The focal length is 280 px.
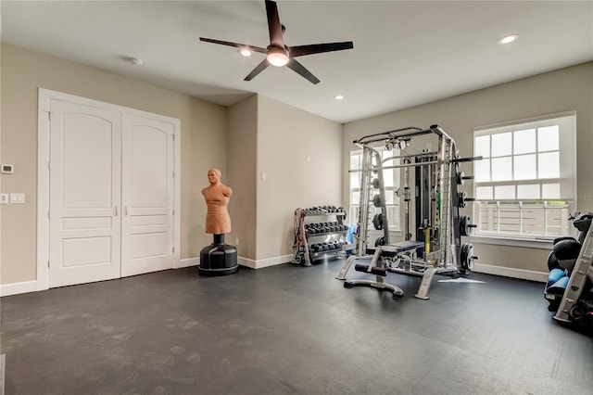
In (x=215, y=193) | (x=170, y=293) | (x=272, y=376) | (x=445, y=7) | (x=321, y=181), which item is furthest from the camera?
(x=321, y=181)

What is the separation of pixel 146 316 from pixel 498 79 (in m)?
5.68

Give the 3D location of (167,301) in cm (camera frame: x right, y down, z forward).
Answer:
(-148, 120, 322)

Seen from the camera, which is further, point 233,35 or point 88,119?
point 88,119

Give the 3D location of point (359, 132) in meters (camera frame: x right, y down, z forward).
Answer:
(1.44, -1.50, 6.46)

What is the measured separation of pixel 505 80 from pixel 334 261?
13.7ft

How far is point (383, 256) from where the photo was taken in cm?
373

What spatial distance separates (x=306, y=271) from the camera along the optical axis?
15.6ft

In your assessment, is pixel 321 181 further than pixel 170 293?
Yes

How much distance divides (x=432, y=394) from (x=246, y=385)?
43.7 inches

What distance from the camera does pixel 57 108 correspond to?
3.75 metres

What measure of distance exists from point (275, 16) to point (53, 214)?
3761 millimetres

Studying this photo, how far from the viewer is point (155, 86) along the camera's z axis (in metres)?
4.67

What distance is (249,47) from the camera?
2766 millimetres

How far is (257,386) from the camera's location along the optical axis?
5.65ft

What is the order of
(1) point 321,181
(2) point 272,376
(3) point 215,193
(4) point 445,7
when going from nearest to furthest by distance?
(2) point 272,376
(4) point 445,7
(3) point 215,193
(1) point 321,181

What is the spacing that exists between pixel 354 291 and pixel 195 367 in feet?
7.34

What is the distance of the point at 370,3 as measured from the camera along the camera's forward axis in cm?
271

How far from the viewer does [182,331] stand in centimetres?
247

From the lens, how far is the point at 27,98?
11.6 ft

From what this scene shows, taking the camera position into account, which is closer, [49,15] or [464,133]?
[49,15]

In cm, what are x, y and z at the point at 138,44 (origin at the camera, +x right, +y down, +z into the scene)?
(-192, -187, 341)

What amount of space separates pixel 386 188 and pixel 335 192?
3.79ft
